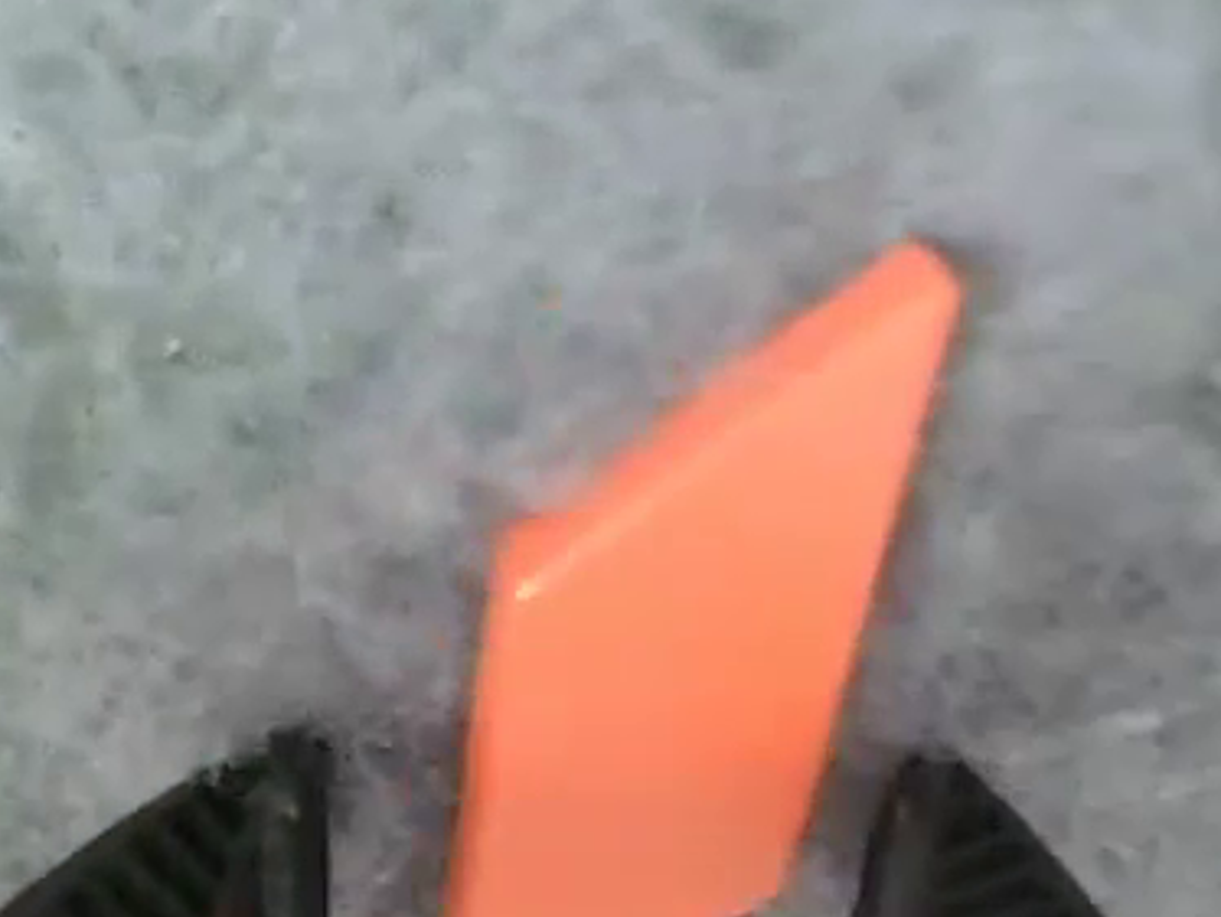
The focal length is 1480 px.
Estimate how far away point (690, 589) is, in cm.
10.9
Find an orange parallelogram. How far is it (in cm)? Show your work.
Pixel: (690, 654)
Edge pixels: (487, 603), (840, 710)
Size in the image = √((840 - 487)² + (710 - 603)²) = 369 px
True size ≈ 2.8 cm
Depth = focal length · true size / size in the image = 1480 · 2.8 / 369 = 11.2 cm
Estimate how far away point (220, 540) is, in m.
0.11
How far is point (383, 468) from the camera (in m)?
0.11
